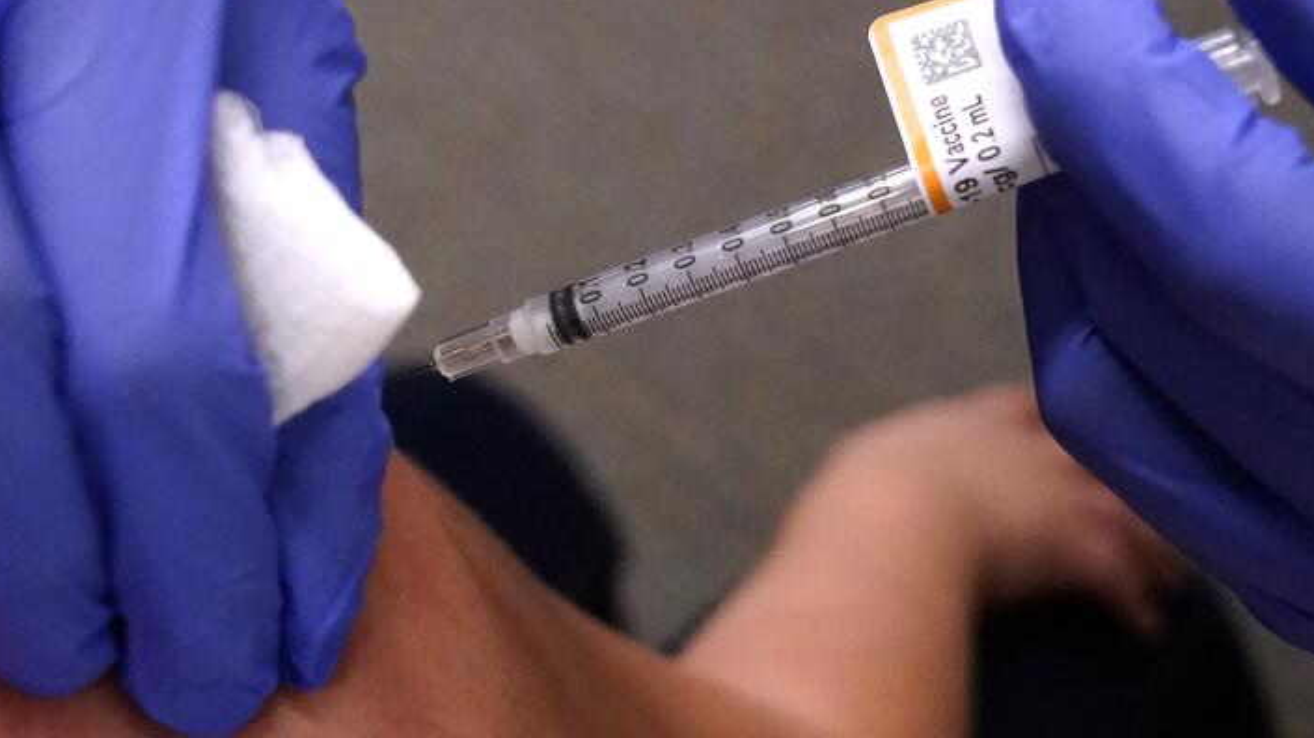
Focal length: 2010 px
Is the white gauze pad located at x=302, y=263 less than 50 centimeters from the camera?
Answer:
Yes.
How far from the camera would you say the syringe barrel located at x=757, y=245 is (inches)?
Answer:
10.0 inches.
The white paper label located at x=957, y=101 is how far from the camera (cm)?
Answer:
22.5 centimeters.
